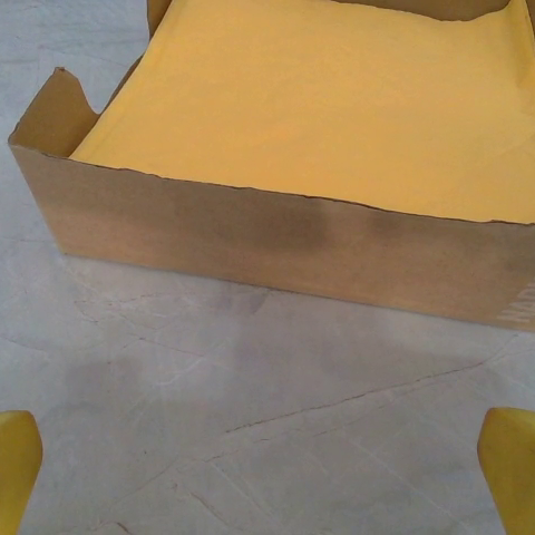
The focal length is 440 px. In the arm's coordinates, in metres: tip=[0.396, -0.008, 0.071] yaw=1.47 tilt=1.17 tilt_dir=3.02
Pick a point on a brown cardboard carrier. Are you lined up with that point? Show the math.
Brown cardboard carrier: pixel (514, 275)
Where the gripper would land if lowered vertically: (249, 497)
Error right in the image ≈ 0.088 m
Error up in the image ≈ 0.060 m
Image right, in the arm's axes = (cos(yaw), sin(yaw)) = (cos(1.47), sin(1.47)) = (0.101, 0.995)
Image up, in the arm's axes = (-sin(yaw), cos(yaw)) = (-0.995, 0.101)
Move = error right × image right + error up × image up = 0.088 × (0.101, 0.995) + 0.060 × (-0.995, 0.101) = (-0.051, 0.094) m
Target = tip + move = (0.396, -0.008) + (-0.051, 0.094) = (0.345, 0.086) m
Length of the move = √((-0.051)² + 0.094²) = 0.107 m
Lined up (within 0.02 m)? 0.107 ≥ 0.02, so no
